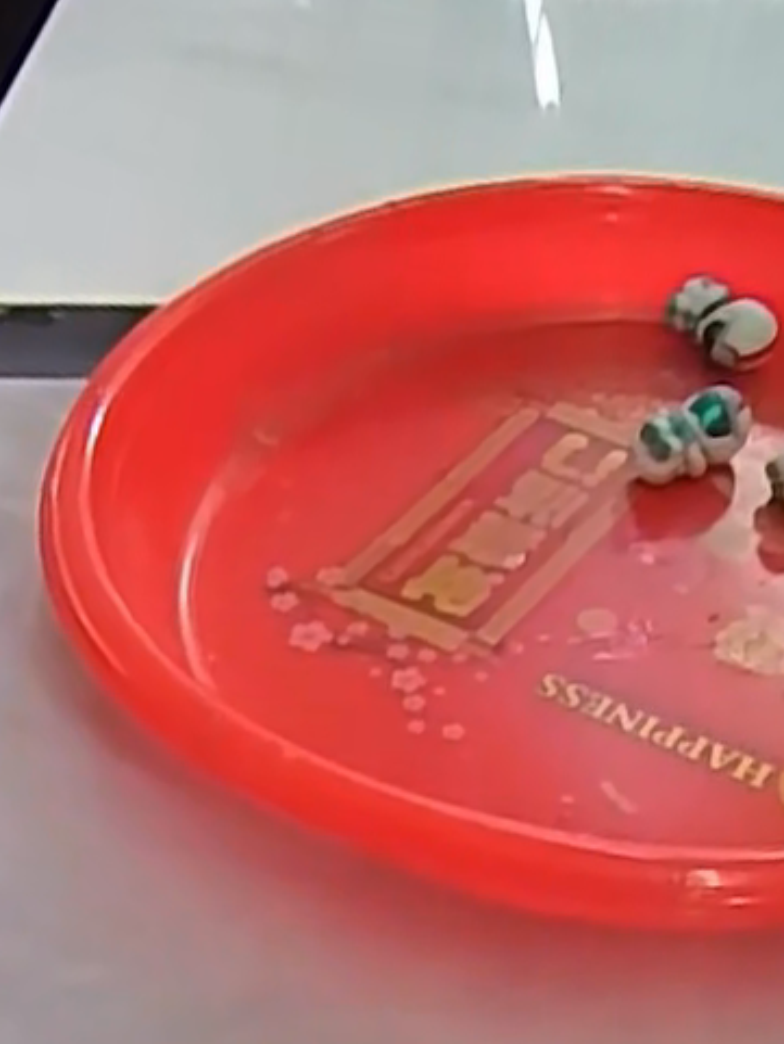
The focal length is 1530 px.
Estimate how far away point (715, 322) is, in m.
0.320
